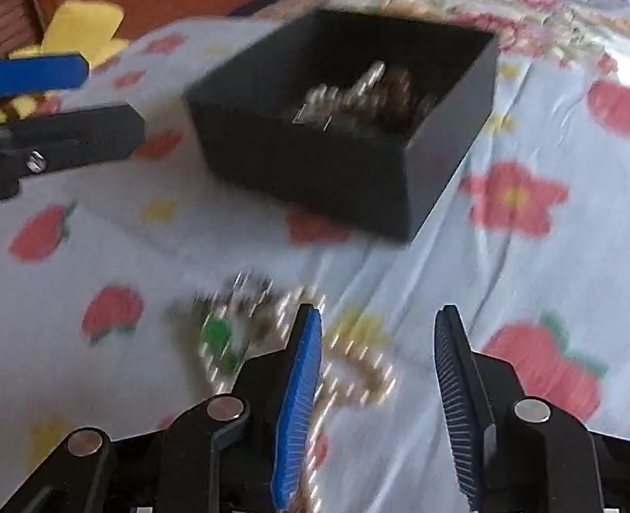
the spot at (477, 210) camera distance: 21.6 cm
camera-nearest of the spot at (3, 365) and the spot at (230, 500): the spot at (230, 500)
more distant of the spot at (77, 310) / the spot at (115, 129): the spot at (77, 310)
